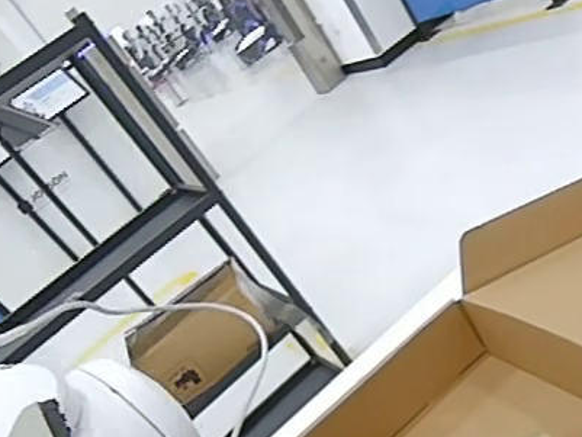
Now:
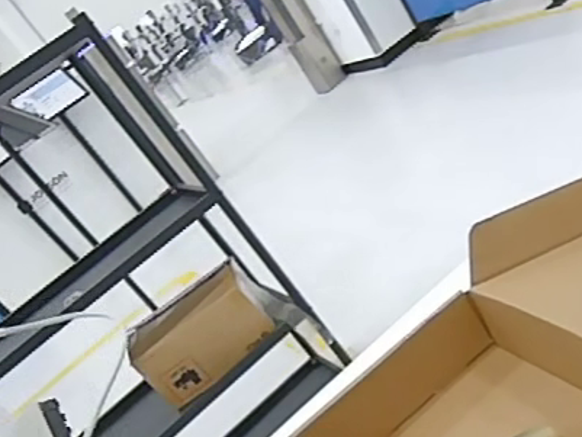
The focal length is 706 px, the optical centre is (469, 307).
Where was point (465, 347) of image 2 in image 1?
[458, 356]
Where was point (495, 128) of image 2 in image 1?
[495, 129]
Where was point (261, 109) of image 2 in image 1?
[262, 109]
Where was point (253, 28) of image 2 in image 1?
[253, 28]
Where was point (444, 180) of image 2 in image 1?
[444, 181]
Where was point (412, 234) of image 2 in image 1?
[412, 235]
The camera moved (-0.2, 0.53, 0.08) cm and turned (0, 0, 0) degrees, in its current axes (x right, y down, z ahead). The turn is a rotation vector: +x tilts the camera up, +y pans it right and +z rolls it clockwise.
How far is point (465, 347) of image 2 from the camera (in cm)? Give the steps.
Match in image 1: (458, 356)
Lens distortion: small
With the camera's turn undone = (458, 356) rotated by (0, 0, 0) degrees = (458, 356)
Shift in y = 356 - 347 = 9 px, too small to triangulate
Depth ≈ 65.0 cm
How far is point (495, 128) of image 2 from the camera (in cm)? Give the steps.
Match in image 1: (495, 129)
Lens distortion: small
With the camera's turn undone = (495, 129) rotated by (0, 0, 0) degrees = (495, 129)
Shift in y = 129 - 128 = 1 px, too small to triangulate
Depth ≈ 287.4 cm
